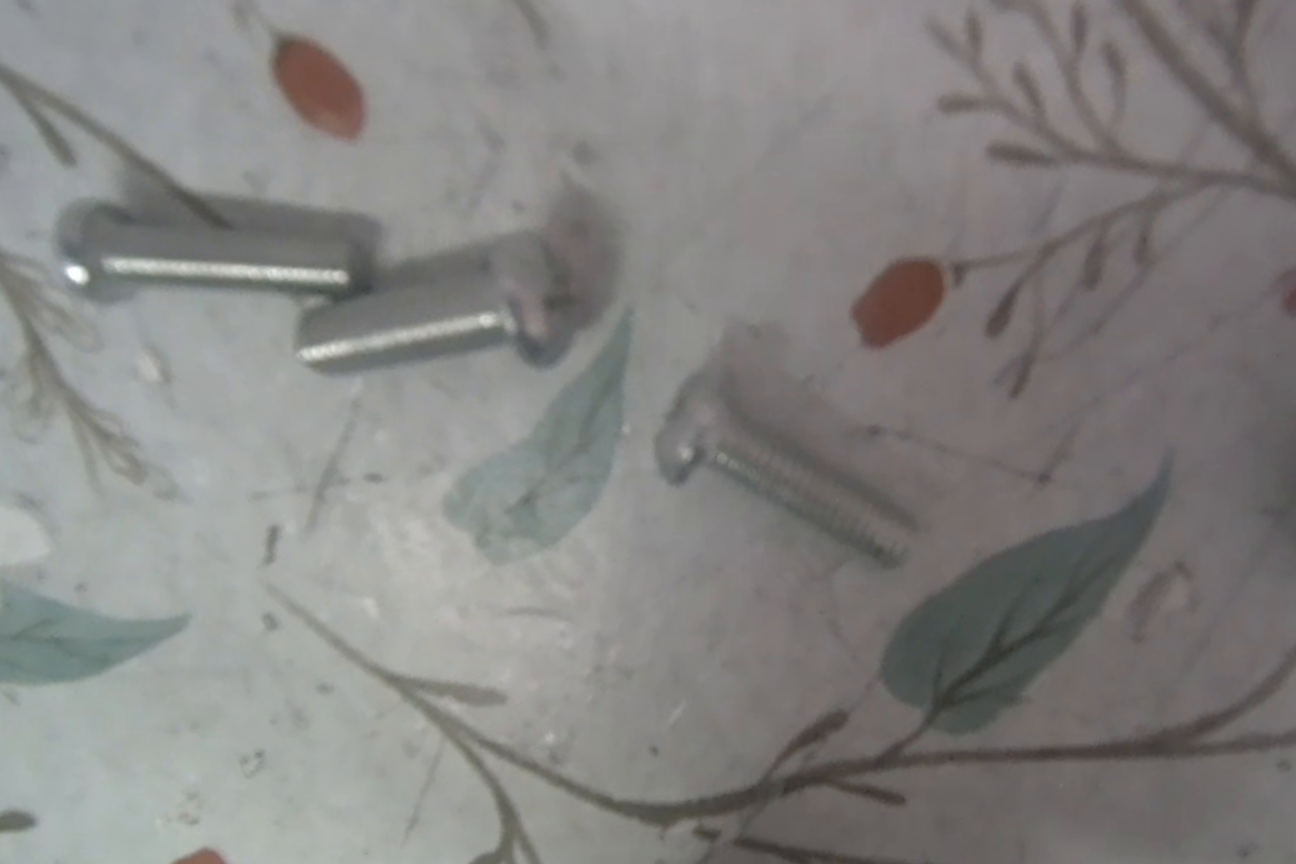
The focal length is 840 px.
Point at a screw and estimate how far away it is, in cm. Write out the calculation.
Pixel: (706, 437)
Edge pixels: (671, 411), (881, 565)
Size in the image = √((881 - 671)² + (565 - 411)²) = 260 px
Real size ≈ 2.4 cm
Distance = focal length · real size / size in the image = 840 · 2.4 / 260 = 7.8 cm
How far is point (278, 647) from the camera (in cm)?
8.9
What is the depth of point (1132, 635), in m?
0.083
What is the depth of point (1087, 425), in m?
0.076
